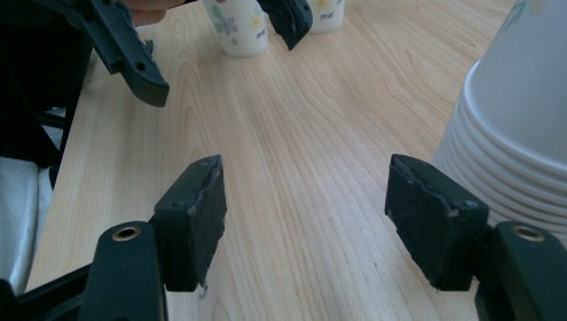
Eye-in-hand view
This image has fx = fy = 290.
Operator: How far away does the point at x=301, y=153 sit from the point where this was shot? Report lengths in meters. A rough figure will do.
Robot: 0.23
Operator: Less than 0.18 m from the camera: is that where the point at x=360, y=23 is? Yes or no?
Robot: no
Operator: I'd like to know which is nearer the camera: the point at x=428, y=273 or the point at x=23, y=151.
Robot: point at x=428, y=273
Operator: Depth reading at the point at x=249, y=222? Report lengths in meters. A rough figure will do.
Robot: 0.20
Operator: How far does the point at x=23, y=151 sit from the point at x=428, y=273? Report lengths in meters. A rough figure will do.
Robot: 0.45
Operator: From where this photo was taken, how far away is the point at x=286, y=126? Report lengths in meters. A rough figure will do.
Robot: 0.25
